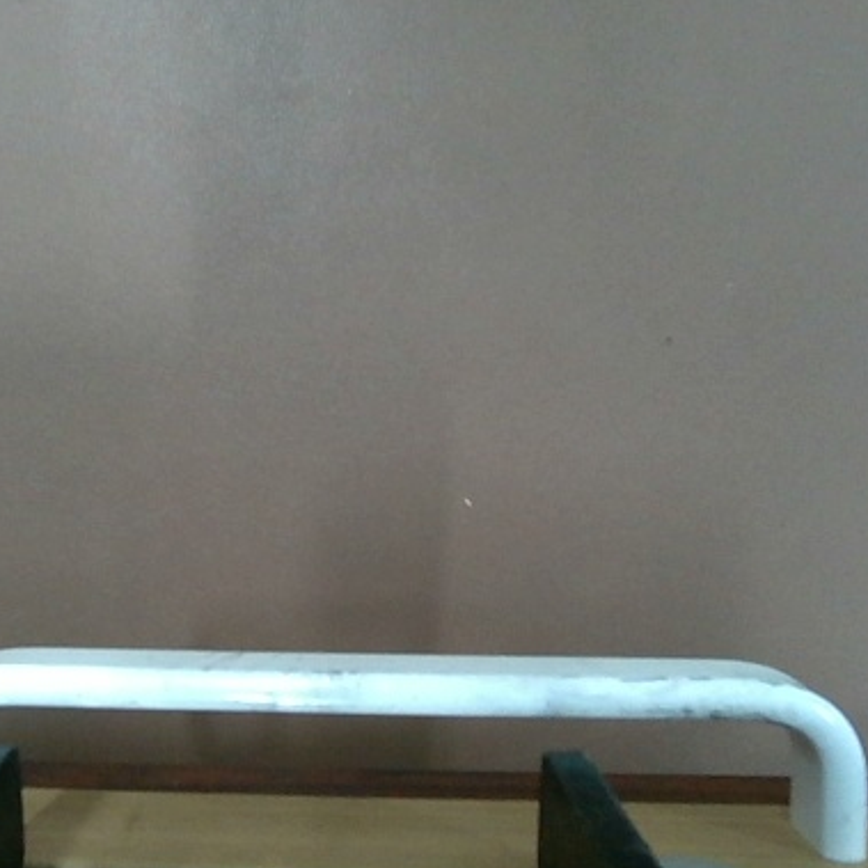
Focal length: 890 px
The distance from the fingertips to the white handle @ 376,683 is three centimetres.
